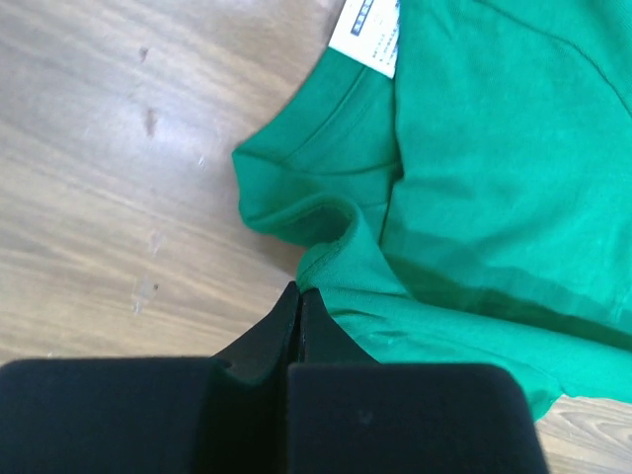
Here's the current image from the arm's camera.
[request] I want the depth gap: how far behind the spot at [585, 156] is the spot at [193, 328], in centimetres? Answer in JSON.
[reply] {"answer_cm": 3.0}
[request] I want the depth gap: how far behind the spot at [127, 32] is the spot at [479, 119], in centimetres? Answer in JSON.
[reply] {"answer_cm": 2.9}
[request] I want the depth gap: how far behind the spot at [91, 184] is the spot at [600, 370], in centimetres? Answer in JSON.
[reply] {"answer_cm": 8.5}
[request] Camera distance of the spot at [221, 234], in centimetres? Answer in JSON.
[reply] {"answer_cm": 19.4}
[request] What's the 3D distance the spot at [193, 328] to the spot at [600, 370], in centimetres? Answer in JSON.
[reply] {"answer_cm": 26.8}
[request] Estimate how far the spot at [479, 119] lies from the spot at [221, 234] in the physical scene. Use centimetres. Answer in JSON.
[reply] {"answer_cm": 13.4}
